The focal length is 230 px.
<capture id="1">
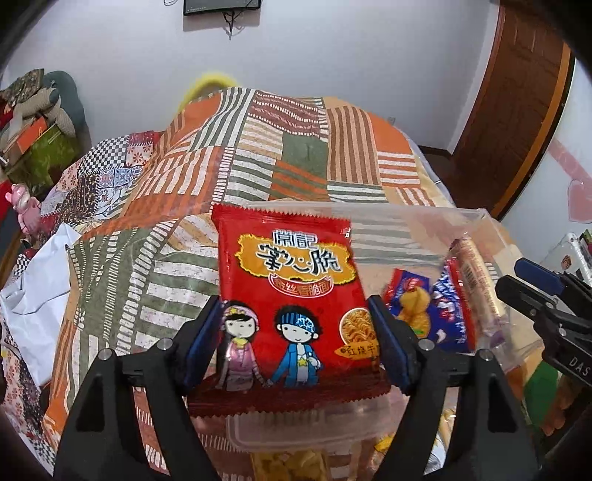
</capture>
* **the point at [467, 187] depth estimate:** 156 centimetres.
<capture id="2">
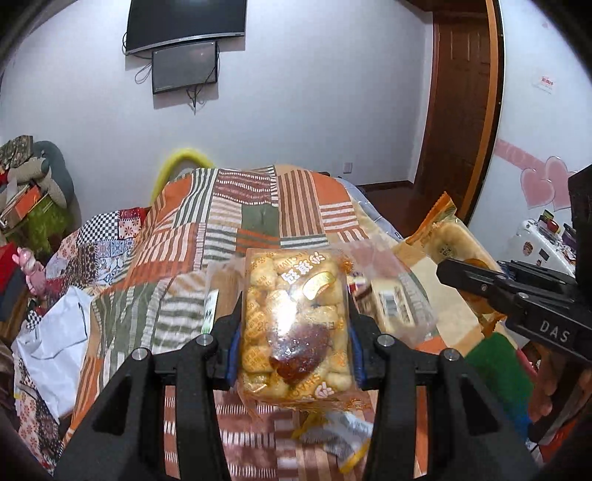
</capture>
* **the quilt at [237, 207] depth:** 59 centimetres.
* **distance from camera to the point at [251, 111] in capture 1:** 42 centimetres.
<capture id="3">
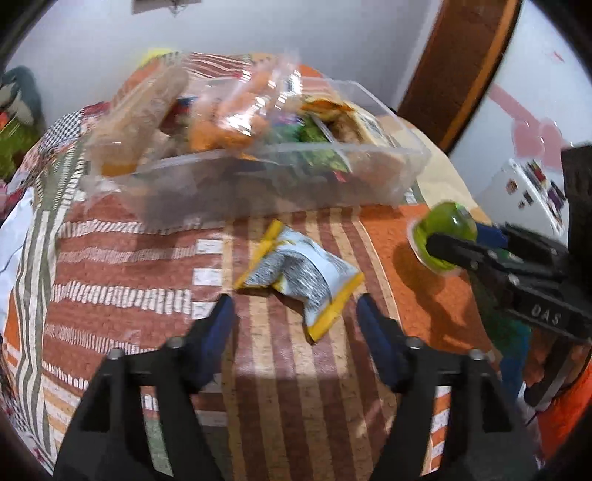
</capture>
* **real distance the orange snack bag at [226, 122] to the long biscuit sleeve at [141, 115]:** 6 centimetres.
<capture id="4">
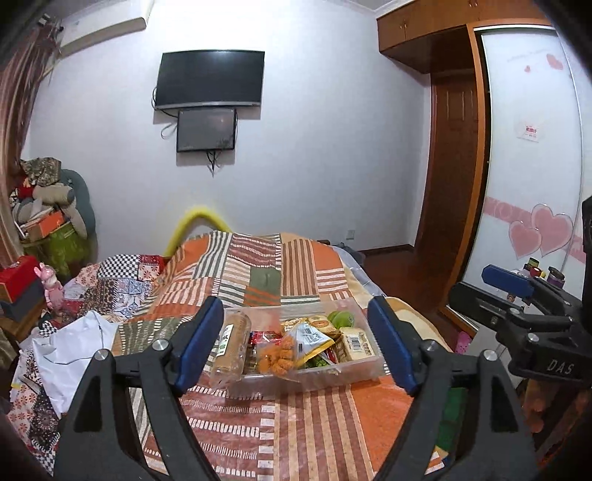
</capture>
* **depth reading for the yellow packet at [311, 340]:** 30 centimetres.
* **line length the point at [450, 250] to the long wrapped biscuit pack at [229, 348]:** 215 centimetres.
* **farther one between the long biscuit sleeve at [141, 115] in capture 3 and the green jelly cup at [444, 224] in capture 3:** The green jelly cup.
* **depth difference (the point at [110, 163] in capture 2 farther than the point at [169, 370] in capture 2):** 97 centimetres.
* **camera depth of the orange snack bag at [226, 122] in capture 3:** 12 centimetres.
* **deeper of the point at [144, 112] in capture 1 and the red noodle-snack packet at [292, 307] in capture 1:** The point at [144, 112] in capture 1.
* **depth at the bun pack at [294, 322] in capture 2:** 9 centimetres.
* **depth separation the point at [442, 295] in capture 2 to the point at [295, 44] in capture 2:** 76 centimetres.
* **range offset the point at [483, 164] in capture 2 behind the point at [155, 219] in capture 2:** 27 centimetres.
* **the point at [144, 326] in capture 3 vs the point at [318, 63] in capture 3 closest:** The point at [144, 326] in capture 3.
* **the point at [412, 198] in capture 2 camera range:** 201 centimetres.
